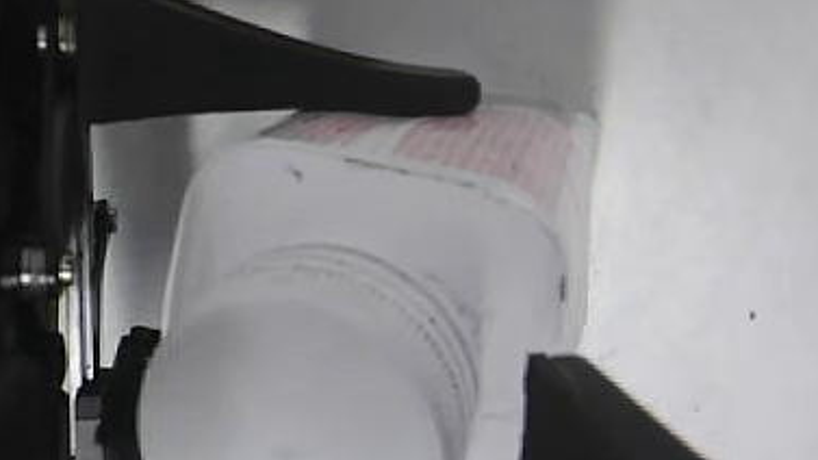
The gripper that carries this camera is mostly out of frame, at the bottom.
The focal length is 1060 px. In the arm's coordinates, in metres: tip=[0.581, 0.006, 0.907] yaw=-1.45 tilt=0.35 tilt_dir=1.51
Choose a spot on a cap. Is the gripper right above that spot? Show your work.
Cap: pixel (300, 441)
Where the gripper would land: (287, 432)
Offset right in the picture ≈ 0.001 m
Offset up in the picture ≈ -0.001 m
Picture right, in the arm's axes = (cos(yaw), sin(yaw)) = (cos(-1.45), sin(-1.45)) = (0.121, -0.993)
Picture up, in the arm's axes = (-sin(yaw), cos(yaw)) = (0.993, 0.121)
Move = offset right × picture right + offset up × picture up = 0.001 × (0.121, -0.993) + (-0.001) × (0.993, 0.121) = (-0.001, -0.001) m
Goal = tip + move = (0.581, 0.006) + (-0.001, -0.001) = (0.580, 0.005) m
Distance to move = √((-0.001)² + (-0.001)²) = 0.001 m
Lined up (within 0.02 m)? 0.001 < 0.02, so yes
